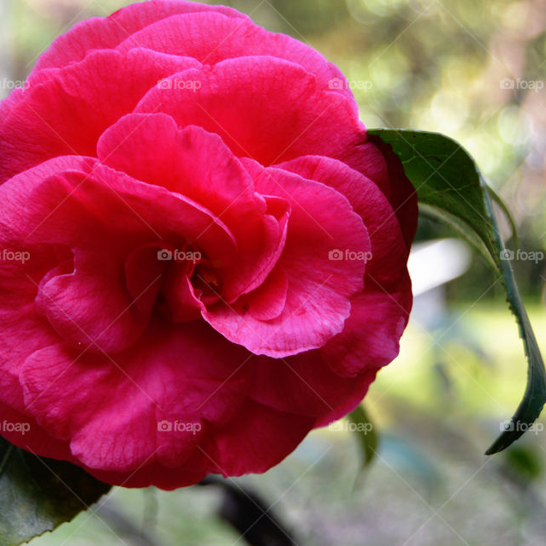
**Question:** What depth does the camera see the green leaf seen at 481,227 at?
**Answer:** Approx. 18 centimetres

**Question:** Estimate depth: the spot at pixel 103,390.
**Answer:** Approx. 18 centimetres

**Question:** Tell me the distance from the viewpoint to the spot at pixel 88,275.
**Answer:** Approx. 18 centimetres

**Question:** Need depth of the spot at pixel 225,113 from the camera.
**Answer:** Approx. 18 centimetres

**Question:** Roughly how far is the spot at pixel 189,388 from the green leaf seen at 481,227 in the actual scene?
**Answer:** Approx. 7 centimetres

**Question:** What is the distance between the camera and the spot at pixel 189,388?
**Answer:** Approx. 18 centimetres

